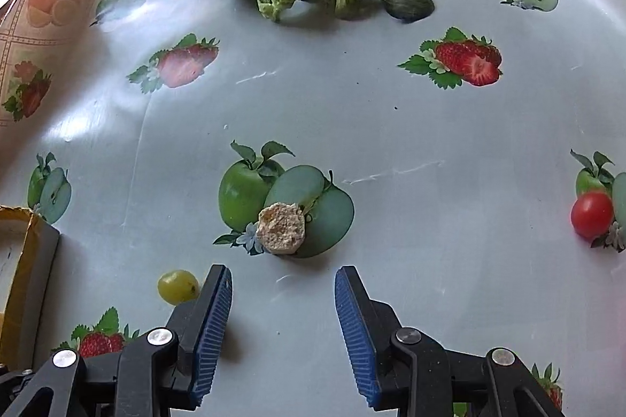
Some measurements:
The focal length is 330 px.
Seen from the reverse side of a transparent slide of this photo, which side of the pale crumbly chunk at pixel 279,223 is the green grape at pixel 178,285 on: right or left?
right
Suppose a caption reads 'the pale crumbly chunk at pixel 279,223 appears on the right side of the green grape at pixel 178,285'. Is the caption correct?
yes
